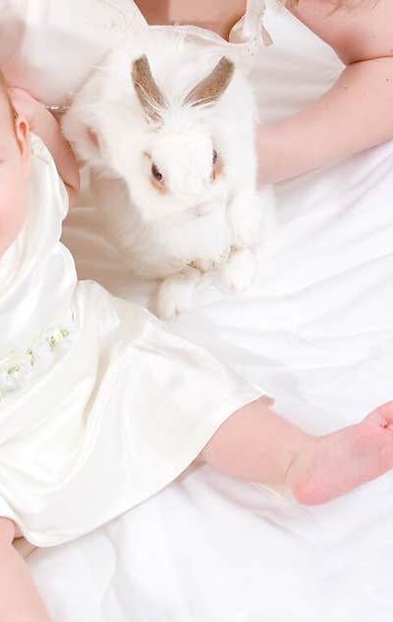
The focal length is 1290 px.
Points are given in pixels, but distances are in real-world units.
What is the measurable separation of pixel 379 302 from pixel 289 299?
0.36 feet

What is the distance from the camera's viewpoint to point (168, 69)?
1.41 m

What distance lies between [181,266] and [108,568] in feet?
1.32

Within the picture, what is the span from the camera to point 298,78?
192cm

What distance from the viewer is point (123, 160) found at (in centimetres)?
142

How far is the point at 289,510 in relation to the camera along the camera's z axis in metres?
1.37

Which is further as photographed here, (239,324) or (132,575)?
(239,324)

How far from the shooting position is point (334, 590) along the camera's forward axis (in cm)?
128

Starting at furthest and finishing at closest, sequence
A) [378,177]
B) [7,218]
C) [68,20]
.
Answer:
1. [378,177]
2. [68,20]
3. [7,218]

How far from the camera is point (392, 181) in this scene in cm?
172

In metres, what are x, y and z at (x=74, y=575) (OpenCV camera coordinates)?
(-0.13, 0.27, 1.33)

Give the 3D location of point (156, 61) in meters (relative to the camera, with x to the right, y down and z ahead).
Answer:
(-0.04, -0.27, 1.42)

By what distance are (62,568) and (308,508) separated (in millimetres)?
263

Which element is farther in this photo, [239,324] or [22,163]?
[239,324]

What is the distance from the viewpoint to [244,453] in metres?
1.38

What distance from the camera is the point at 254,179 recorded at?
1.52m

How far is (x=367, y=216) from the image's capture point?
1.70m

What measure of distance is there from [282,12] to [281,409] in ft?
2.43

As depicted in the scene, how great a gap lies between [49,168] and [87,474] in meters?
0.33

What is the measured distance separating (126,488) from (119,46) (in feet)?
1.63

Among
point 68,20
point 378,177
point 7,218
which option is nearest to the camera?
point 7,218

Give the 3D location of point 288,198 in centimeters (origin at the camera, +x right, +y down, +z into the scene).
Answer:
(12, -15, 175)

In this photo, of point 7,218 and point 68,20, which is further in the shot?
point 68,20
